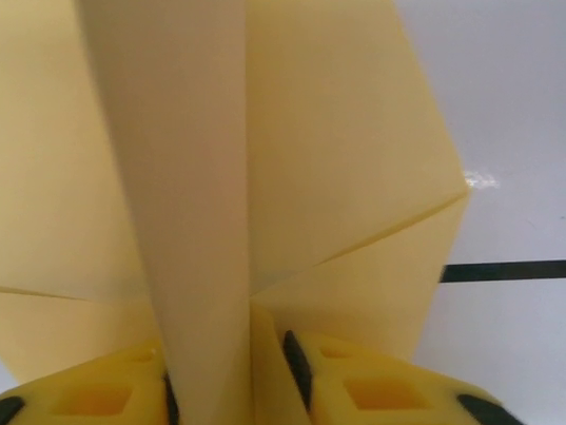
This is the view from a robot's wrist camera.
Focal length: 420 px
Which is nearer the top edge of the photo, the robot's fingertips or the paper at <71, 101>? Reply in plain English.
The paper at <71, 101> is nearer the top of the photo than the robot's fingertips.

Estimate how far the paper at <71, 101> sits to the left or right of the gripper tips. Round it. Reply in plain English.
4 cm to the left to line up with the paper at <71, 101>.

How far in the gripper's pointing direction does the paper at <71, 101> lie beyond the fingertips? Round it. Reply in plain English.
About 2 cm along the axis.

